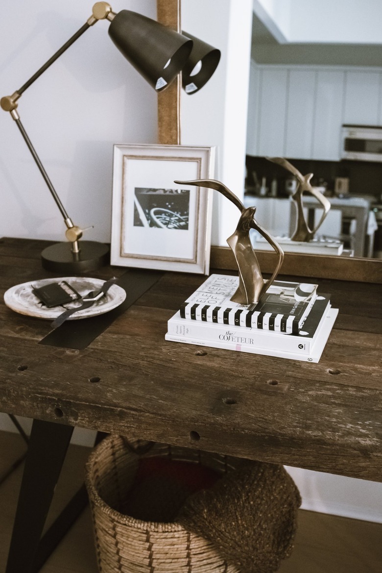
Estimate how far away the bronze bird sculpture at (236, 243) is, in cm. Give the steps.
Edge pixels: (193, 180), (254, 307)
True size ≈ 26.8 cm
Size in the image = √((254 − 193)² + (307 − 180)²) = 141 px
Focal length ≈ 540 px
Distance from the camera = focal length × true size / size in the image = 540 × 26.8 / 141 = 102.6 cm
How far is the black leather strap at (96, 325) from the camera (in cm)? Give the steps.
Edge pixels: (58, 347), (154, 270)
True size ≈ 24.6 cm
Size in the image = √((154 − 58)² + (347 − 270)²) = 123 px
Distance from the camera = focal length × true size / size in the image = 540 × 24.6 / 123 = 108.0 cm
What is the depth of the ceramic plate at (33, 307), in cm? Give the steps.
Edge pixels: (3, 298), (125, 298)
True size ≈ 25.8 cm
Size in the image = 125 − 3 = 122 px
Distance from the camera = focal length × true size / size in the image = 540 × 25.8 / 122 = 114.2 cm
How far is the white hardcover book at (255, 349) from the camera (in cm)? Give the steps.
Edge pixels: (164, 337), (330, 333)
True size ≈ 29.8 cm
Size in the image = √((330 − 164)² + (337 − 333)²) = 166 px
Distance from the camera = focal length × true size / size in the image = 540 × 29.8 / 166 = 96.9 cm
